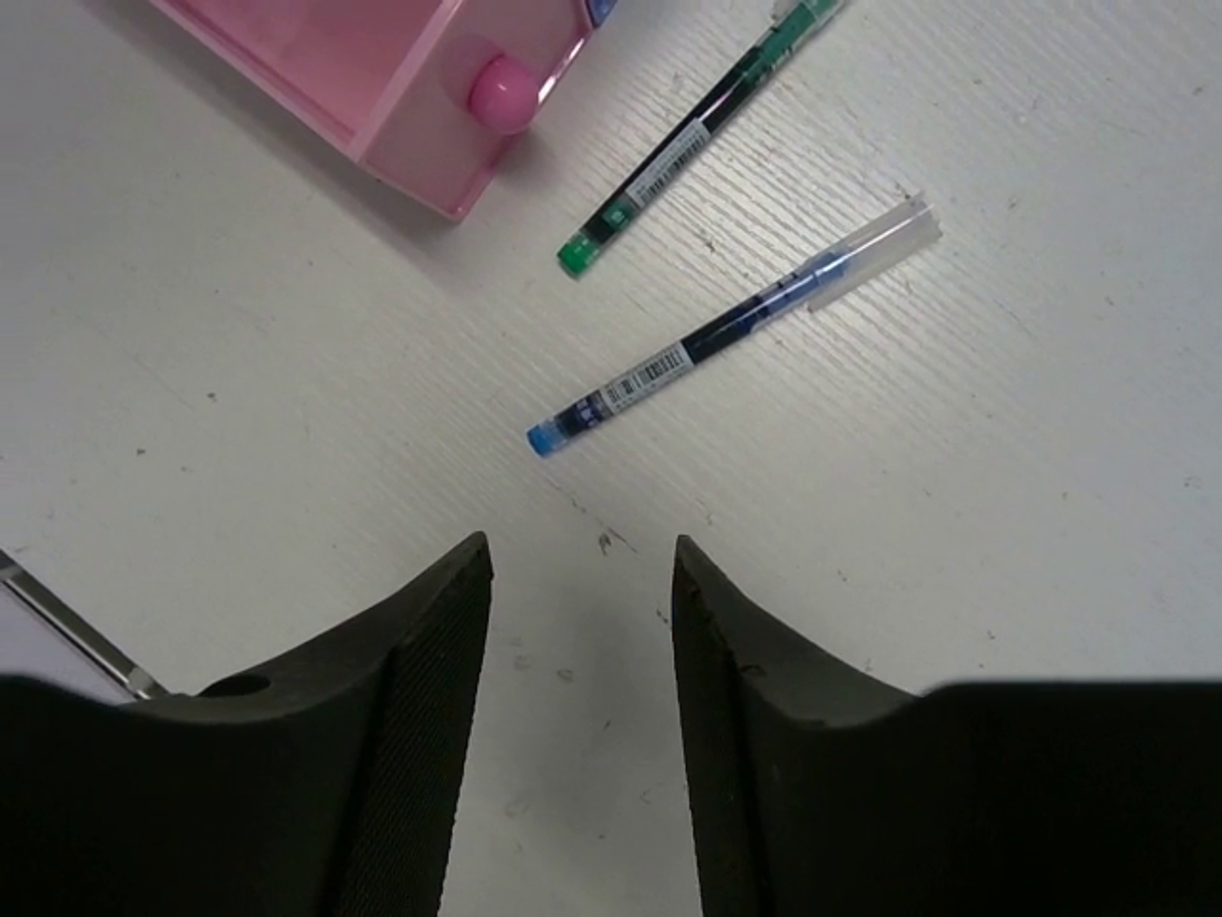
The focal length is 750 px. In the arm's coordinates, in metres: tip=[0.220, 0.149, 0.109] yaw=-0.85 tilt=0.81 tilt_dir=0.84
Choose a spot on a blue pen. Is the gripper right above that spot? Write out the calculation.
Blue pen: at (902, 230)
Going straight down, the gripper lands at: (629, 494)
Gap right in the image ~ 0.083 m
Gap up in the image ~ 0.084 m
Image right, in the arm's axes = (cos(yaw), sin(yaw)) = (cos(-0.85), sin(-0.85)) = (0.660, -0.751)
Image up, in the arm's axes = (-sin(yaw), cos(yaw)) = (0.751, 0.660)
Move = gap right * image right + gap up * image up = 0.083 * (0.660, -0.751) + 0.084 * (0.751, 0.660) = (0.118, -0.007) m
Target = tip + move = (0.220, 0.149) + (0.118, -0.007) = (0.338, 0.142) m
Length of the move = sqrt(0.118**2 + (-0.007)**2) = 0.118 m
Lined up (within 0.02 m)? 0.118 >= 0.02, so no
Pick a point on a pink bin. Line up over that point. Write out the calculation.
Pink bin: at (422, 86)
Going straight down, the gripper lands at: (629, 494)
Gap right in the image ~ -0.043 m
Gap up in the image ~ 0.103 m
Image right, in the arm's axes = (cos(yaw), sin(yaw)) = (cos(-0.85), sin(-0.85)) = (0.660, -0.751)
Image up, in the arm's axes = (-sin(yaw), cos(yaw)) = (0.751, 0.660)
Move = gap right * image right + gap up * image up = -0.043 * (0.660, -0.751) + 0.103 * (0.751, 0.660) = (0.049, 0.100) m
Target = tip + move = (0.220, 0.149) + (0.049, 0.100) = (0.269, 0.249) m
Length of the move = sqrt(0.049**2 + 0.100**2) = 0.111 m
Lined up already (within 0.02 m)? 0.111 >= 0.02, so no
